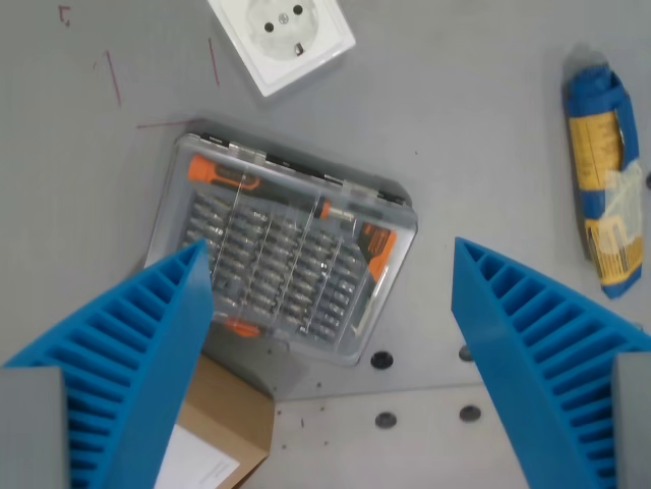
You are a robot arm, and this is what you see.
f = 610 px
[INFO] the grey metal bench seen at (478, 132) distance to camera: 415 millimetres.
[INFO] the square white plastic wall socket seen at (282, 39) camera range: 358 millimetres.
[INFO] point (249, 106) depth (from camera): 407 millimetres.
[INFO] camera-to-point (123, 170) distance: 426 millimetres.
[INFO] depth to point (387, 289): 438 millimetres.
[INFO] depth at point (527, 116): 411 millimetres.
[INFO] depth to point (75, 285): 463 millimetres.
[INFO] camera-to-point (324, 183) distance: 413 millimetres.
